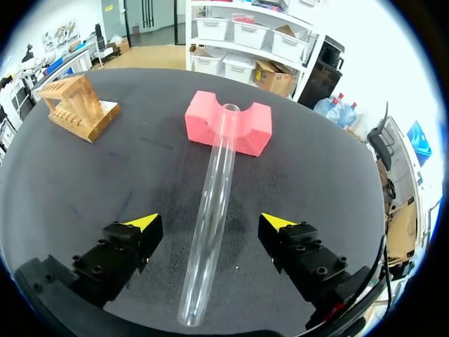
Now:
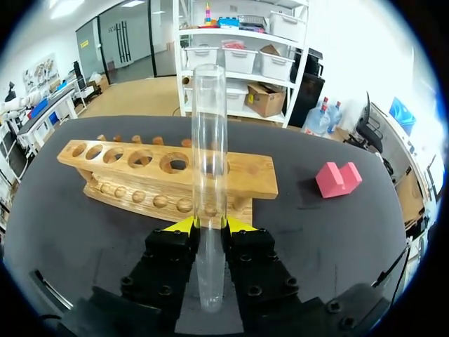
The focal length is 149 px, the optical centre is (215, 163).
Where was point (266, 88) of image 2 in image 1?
[276, 67]
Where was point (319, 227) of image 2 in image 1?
[150, 168]
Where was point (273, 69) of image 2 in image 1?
[283, 48]
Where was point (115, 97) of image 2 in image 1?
[132, 60]
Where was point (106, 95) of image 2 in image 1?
[125, 56]
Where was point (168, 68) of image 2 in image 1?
hidden
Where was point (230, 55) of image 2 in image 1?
[239, 29]
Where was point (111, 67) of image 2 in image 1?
[136, 31]
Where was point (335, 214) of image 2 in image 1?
[193, 167]
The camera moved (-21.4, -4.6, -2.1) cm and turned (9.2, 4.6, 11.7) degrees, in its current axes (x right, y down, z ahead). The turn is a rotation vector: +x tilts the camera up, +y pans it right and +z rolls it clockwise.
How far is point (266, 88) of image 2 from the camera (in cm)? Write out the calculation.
Same point in image 1: (276, 67)
Lens distortion: too large to triangulate
Depth: about 128.8 cm
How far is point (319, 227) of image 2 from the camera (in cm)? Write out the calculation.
Same point in image 1: (150, 168)
Lens distortion: too large to triangulate
Depth: about 15.2 cm
